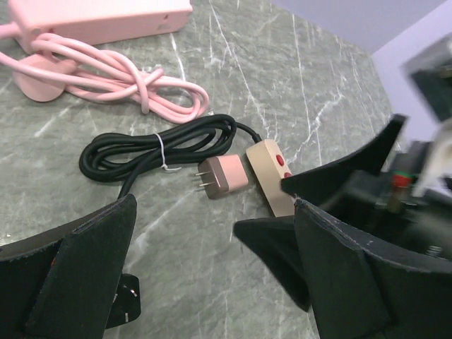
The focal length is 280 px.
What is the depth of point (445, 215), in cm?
14.7
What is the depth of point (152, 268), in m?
0.25
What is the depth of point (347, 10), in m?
0.63
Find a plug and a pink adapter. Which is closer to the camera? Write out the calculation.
Plug: at (222, 173), depth: about 30.0 cm
Pink adapter: at (87, 22), depth: about 25.8 cm
Compare the depths: 25.8 < 30.0
Closer: pink adapter
